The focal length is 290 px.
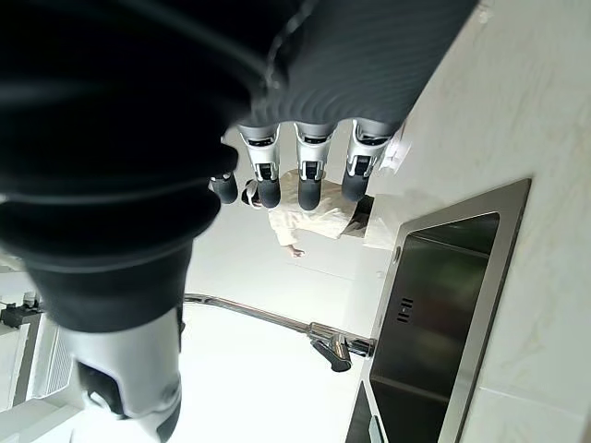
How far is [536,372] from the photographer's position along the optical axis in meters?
0.198

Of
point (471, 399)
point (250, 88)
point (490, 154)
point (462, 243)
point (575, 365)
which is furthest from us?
point (462, 243)

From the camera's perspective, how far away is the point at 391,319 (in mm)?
566

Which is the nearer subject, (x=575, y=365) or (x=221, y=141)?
(x=221, y=141)

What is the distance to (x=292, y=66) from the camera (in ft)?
0.215

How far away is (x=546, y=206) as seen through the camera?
23.4 centimetres

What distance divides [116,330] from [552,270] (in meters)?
0.275

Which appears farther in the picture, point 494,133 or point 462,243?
point 462,243

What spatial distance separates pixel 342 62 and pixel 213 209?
0.045 metres

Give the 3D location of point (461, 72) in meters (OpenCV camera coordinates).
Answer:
(0.351, -0.321, 0.567)

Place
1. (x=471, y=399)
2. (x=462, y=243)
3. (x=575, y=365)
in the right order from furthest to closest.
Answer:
1. (x=462, y=243)
2. (x=471, y=399)
3. (x=575, y=365)

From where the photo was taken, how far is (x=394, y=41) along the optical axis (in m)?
0.063

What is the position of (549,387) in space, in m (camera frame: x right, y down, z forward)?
(0.173, 0.097, 0.184)

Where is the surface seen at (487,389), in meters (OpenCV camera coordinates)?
(0.173, 0.129, 0.245)

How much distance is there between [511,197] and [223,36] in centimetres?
32.1

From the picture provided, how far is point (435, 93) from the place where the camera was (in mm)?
739

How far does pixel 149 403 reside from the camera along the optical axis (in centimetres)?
7.1

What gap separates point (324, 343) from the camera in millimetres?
564

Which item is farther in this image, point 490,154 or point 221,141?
point 490,154

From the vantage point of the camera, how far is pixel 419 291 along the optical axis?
56.2 cm

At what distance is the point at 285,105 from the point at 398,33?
0.100 feet

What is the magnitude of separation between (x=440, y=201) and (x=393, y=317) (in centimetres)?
23.5

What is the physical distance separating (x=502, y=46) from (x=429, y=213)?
0.829 ft
